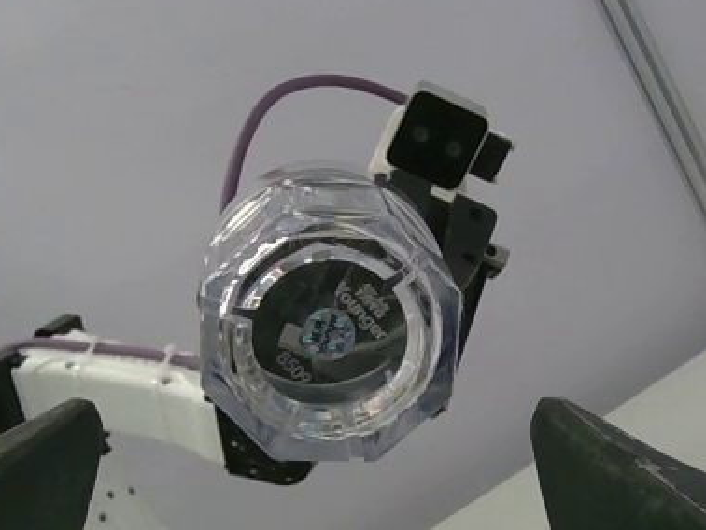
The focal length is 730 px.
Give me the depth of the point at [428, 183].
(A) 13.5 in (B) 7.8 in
A
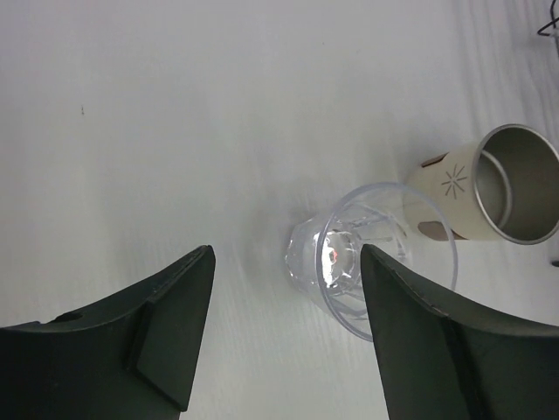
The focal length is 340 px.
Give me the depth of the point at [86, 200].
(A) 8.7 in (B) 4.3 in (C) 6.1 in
A
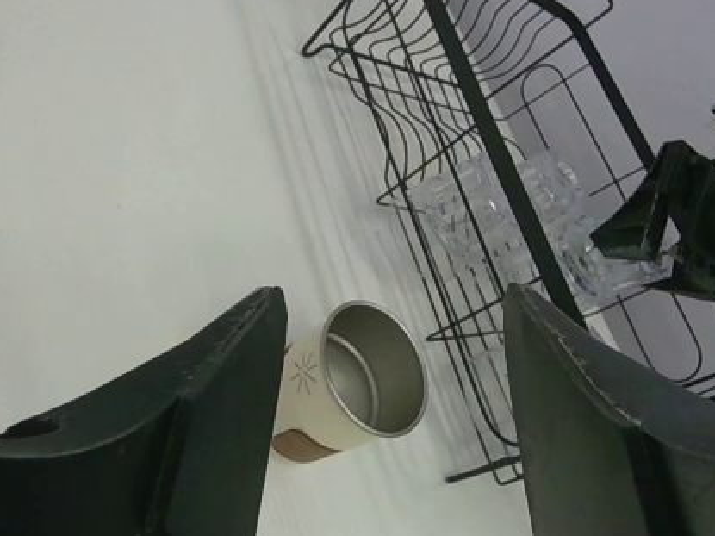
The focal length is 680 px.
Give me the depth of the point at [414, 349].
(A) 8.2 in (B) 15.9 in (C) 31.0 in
B
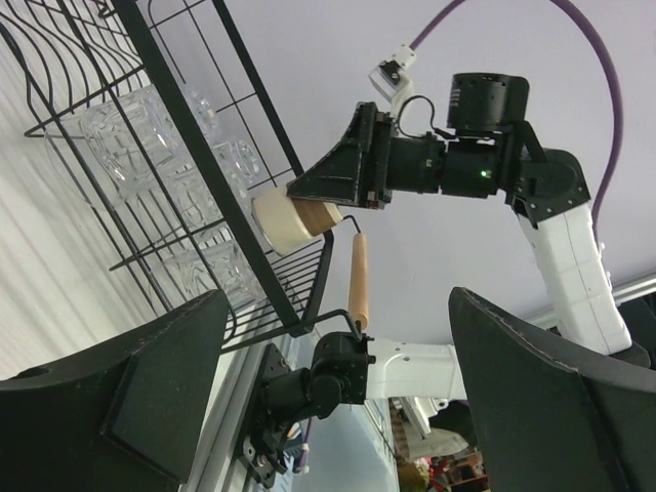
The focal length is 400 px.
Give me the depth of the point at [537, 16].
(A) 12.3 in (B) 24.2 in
B
